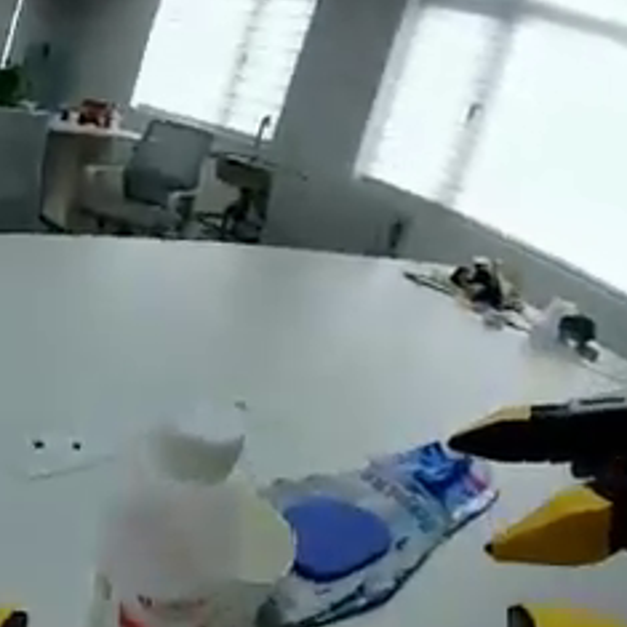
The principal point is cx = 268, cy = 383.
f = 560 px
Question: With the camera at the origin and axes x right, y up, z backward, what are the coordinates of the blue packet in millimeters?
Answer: (89, -130, -460)

